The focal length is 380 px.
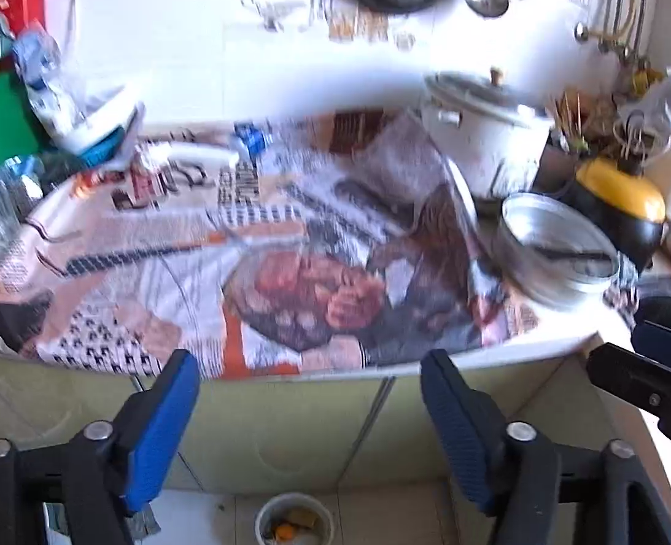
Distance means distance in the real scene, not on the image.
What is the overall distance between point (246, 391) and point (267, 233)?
21.7 centimetres

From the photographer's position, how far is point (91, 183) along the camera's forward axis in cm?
55.9

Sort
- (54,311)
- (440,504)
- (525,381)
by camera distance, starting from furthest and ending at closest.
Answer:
(440,504) > (525,381) > (54,311)

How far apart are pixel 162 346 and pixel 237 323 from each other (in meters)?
0.09

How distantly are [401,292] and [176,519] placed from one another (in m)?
0.85

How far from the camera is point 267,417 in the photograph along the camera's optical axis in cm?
51.1

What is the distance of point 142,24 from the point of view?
553 mm

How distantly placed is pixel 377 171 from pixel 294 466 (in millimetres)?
584

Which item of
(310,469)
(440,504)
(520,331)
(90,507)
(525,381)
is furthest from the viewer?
(440,504)

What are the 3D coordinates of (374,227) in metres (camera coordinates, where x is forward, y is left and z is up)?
(0.567, -0.059, 0.068)

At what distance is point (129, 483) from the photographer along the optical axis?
6.4 cm

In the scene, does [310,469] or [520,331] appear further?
[310,469]

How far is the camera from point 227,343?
14.91 inches

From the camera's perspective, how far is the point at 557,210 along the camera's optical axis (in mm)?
589

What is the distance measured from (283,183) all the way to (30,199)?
429mm

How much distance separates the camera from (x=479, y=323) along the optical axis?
1.434 feet

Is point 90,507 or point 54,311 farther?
point 54,311

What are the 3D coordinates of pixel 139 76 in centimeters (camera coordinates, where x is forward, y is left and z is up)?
(62.6, 39.7, 40.3)

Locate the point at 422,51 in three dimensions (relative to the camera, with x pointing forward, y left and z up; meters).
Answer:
(0.686, -0.191, 0.463)

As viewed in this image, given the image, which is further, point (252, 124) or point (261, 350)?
point (252, 124)

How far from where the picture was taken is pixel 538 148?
554 millimetres

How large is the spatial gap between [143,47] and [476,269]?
28.73 inches

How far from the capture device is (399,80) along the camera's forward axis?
72.7 centimetres
